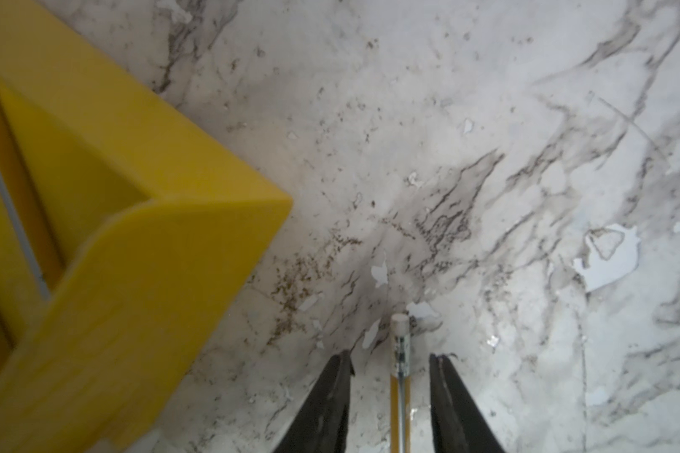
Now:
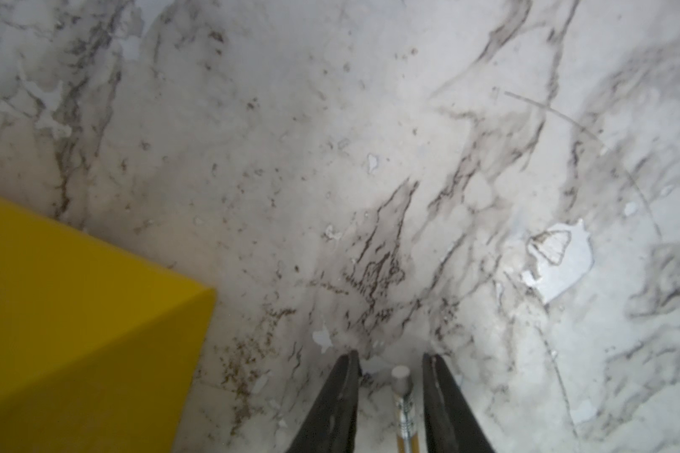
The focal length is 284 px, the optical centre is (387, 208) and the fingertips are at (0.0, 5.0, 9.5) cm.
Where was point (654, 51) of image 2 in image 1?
out of view
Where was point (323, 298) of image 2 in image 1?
[391, 237]
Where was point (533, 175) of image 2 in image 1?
[605, 176]
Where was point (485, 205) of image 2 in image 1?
[557, 191]
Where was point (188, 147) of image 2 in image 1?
[301, 65]
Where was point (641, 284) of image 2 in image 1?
[673, 295]
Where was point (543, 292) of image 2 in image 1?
[588, 281]
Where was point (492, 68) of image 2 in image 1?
[593, 74]
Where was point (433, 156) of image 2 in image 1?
[522, 136]
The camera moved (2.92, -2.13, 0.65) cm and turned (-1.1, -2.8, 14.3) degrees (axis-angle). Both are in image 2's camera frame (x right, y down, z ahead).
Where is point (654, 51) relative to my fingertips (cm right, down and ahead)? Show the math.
Same point in image 1: out of view, so can't triangulate
Depth: about 8.0 cm
Right of the camera: about 7.5 cm
Down from the camera: about -4.2 cm
Offset = (right, down, depth) - fingertips = (7.5, -4.2, 8.0) - (0.0, 5.0, 9.5) = (7.5, -9.2, -1.5) cm
If I closed now, would that point be between the fingertips? no
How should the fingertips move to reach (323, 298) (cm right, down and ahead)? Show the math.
Same point in image 1: (391, 237)
Lens distortion: small
With the camera's turn undone = (391, 237) rotated by (1.1, 2.8, -14.3) degrees = (411, 228)
Shift in x = 411 - 323 = 88 px
Pixels from centre = 411 - 387 = 24 px
Depth = (focal length * move right - pixels from centre * move ahead) / shift = (284 * 2.92 - 24 * 0.65) / 88 = (829.28 - 15.6) / 88 = 813.68 / 88 = 9.2 cm
Right of the camera: about -2.1 cm
Down from the camera: about 2.7 cm
Offset = (right, down, depth) - fingertips = (-2.1, 2.7, 9.2) - (0.0, 5.0, 9.5) = (-2.1, -2.3, -0.3) cm
If I closed now, would that point be between the fingertips? no
